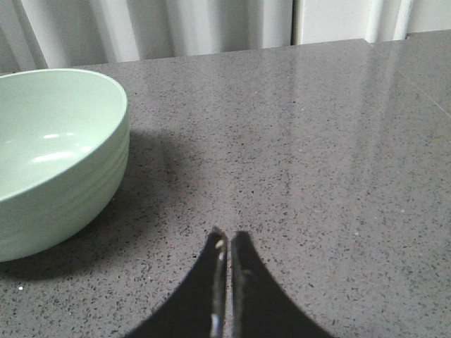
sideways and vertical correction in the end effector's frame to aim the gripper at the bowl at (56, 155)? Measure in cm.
17.4 centimeters left; 4.8 centimeters down
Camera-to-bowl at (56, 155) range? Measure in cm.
35.7 centimeters
